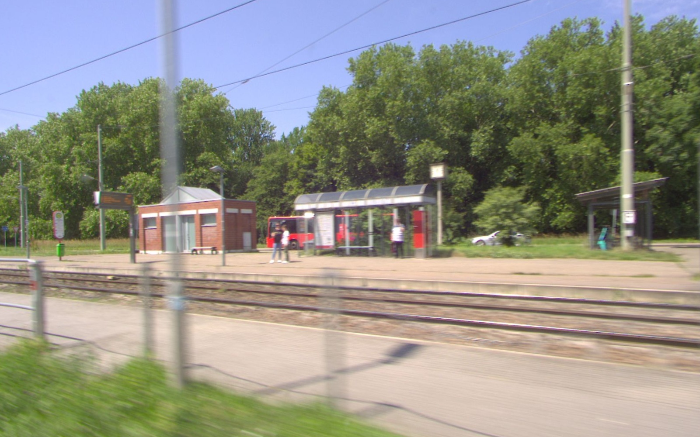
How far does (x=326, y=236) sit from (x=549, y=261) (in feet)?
34.6

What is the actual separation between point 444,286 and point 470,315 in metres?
2.77

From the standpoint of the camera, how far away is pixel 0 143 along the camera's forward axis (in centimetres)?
7999

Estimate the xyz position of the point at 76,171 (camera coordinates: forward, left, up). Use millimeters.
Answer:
(57907, 36613, 6031)

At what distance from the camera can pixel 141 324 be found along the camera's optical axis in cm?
586

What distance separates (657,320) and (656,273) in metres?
5.75

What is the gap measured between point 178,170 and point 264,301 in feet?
23.1

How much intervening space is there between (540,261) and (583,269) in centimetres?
300

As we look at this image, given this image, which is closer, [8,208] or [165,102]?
[165,102]

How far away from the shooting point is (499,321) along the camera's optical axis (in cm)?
697

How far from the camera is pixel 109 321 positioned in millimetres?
6286

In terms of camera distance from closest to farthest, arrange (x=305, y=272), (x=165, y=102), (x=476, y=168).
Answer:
(x=165, y=102), (x=305, y=272), (x=476, y=168)

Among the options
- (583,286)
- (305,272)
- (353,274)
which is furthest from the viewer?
(305,272)

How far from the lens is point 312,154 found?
53.8 metres

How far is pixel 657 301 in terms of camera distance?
818 cm

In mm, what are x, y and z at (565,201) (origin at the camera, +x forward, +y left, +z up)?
(42381, -21225, 1652)

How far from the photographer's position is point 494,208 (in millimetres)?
22952

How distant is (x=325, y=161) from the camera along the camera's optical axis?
52.7 metres

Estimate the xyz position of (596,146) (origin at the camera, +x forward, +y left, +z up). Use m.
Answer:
(38.27, -21.76, 6.13)

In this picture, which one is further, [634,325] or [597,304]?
[597,304]

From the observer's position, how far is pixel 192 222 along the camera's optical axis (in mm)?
28170

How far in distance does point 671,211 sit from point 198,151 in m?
57.9

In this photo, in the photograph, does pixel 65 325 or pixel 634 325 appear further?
pixel 634 325
